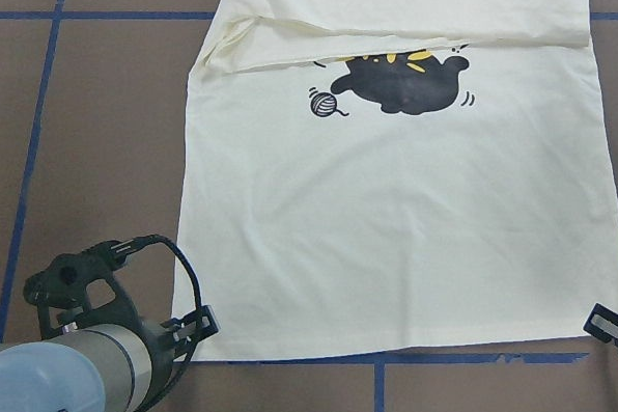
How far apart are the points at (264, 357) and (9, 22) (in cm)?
51.6
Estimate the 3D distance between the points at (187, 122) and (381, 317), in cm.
31.7
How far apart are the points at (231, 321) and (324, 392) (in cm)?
12.2
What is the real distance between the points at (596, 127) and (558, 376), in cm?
27.9
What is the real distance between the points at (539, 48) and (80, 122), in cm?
55.3
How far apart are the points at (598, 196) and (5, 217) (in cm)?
66.3
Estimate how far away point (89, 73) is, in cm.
86.6
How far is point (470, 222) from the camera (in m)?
0.81
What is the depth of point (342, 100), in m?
0.86
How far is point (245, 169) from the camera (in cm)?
82.3
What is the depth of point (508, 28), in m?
0.88
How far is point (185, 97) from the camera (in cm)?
85.8
